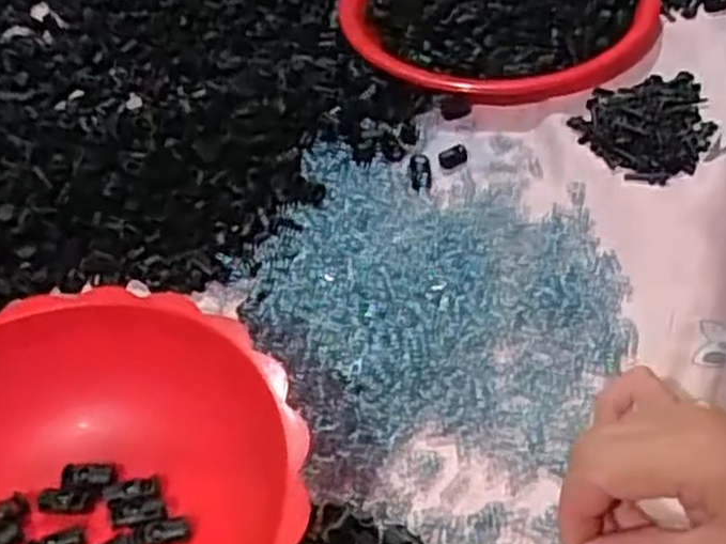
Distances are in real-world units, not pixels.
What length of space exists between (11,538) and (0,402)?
0.224 feet

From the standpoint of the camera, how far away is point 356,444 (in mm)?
457

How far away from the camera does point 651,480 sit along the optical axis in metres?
0.32

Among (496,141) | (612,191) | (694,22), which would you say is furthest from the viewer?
(694,22)

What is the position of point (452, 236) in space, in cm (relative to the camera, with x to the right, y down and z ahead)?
(5.9, -2.3, 54.6)

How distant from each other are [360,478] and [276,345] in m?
0.10

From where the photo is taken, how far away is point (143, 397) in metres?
0.46

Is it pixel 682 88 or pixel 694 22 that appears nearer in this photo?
pixel 682 88

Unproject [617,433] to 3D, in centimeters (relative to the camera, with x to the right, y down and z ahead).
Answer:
(10.4, 6.6, 34.0)

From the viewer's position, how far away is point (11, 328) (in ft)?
1.51

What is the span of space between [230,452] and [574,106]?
37.2cm

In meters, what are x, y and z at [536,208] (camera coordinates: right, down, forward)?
(0.117, -0.043, 0.562)

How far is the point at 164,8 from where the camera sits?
76.1 centimetres

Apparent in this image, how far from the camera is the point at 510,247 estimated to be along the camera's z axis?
1.773ft

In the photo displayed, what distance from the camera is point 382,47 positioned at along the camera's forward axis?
2.243 ft

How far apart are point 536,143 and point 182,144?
0.25 m

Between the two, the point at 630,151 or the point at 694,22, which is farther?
the point at 694,22

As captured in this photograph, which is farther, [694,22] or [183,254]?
[694,22]

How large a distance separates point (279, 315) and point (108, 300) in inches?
3.97

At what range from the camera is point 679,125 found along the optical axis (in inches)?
23.06

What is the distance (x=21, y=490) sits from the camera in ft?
1.54

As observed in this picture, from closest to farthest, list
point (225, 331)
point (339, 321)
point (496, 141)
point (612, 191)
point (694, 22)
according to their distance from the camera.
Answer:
point (225, 331), point (339, 321), point (612, 191), point (496, 141), point (694, 22)

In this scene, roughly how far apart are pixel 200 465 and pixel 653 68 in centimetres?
44.8
